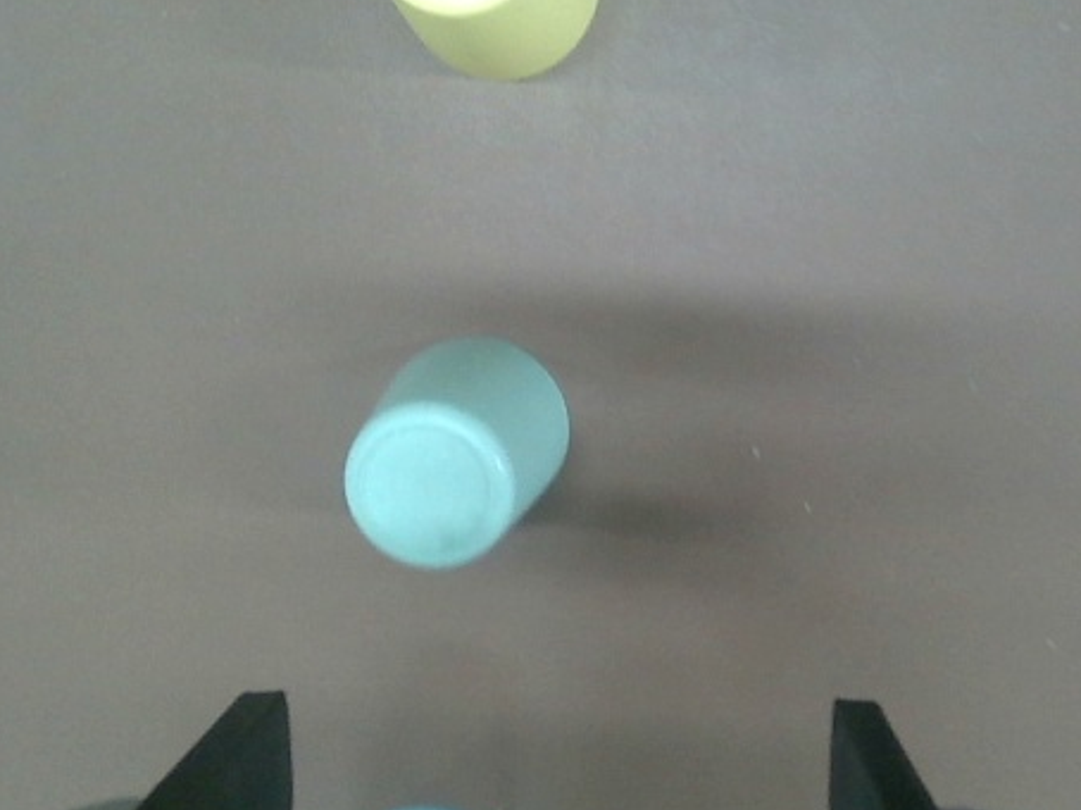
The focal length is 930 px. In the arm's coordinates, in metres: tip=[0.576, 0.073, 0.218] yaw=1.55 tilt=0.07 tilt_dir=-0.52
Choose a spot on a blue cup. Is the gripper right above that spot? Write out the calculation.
Blue cup: at (463, 441)
Going straight down, the gripper lands at: (616, 436)
Offset right in the image: about -0.044 m
Offset up in the image: about 0.019 m
Image right, in the arm's axes = (cos(yaw), sin(yaw)) = (cos(1.55), sin(1.55)) = (0.021, 1.000)
Image up, in the arm's axes = (-sin(yaw), cos(yaw)) = (-1.000, 0.021)
Move = offset right * image right + offset up * image up = -0.044 * (0.021, 1.000) + 0.019 * (-1.000, 0.021) = (-0.020, -0.044) m
Goal = tip + move = (0.576, 0.073) + (-0.020, -0.044) = (0.556, 0.029) m
Length of the move = sqrt((-0.020)^2 + (-0.044)^2) = 0.048 m
Lined up (within 0.02 m)? 0.048 >= 0.02, so no
